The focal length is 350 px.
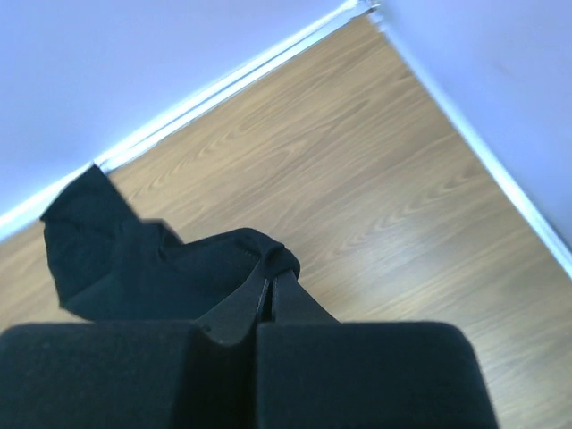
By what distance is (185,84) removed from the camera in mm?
553

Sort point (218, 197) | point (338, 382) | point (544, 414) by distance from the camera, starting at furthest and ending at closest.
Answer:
point (218, 197)
point (544, 414)
point (338, 382)

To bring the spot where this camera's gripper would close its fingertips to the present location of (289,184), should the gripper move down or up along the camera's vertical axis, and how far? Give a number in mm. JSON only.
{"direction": "up", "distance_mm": 66}

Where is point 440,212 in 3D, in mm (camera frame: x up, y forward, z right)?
(6, 452, 196)

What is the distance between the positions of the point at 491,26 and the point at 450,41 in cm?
8.3

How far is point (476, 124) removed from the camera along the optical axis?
0.478 m

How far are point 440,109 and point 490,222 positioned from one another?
0.546 ft

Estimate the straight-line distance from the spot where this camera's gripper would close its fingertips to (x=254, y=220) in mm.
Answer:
362

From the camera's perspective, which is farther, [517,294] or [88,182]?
[88,182]

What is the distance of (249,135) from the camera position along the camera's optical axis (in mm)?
541

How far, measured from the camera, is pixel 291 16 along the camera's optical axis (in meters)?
0.535

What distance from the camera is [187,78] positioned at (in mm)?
545

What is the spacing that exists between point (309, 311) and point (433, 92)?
49.0cm

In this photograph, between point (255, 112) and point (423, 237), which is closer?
point (423, 237)

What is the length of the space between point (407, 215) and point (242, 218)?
228mm

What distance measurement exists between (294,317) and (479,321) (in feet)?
1.357

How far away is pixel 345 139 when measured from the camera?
19.81 inches

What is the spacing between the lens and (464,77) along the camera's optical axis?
1.536ft

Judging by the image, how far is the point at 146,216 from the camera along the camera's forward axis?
1.808 feet

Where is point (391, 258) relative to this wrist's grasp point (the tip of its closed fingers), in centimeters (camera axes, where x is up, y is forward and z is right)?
(-3.4, 30.4, 13.9)

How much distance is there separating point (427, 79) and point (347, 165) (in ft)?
0.551

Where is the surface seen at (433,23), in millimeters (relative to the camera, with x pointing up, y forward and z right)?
(259, 467, 195)

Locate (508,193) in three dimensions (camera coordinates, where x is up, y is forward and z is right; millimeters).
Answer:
(30, 440, 277)

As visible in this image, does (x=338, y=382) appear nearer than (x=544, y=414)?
Yes

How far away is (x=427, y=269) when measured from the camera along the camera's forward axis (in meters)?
0.440

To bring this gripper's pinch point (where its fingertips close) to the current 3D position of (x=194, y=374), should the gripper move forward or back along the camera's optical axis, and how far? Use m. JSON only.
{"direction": "back", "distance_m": 0.109}

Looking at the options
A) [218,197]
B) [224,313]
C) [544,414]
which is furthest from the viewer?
[218,197]
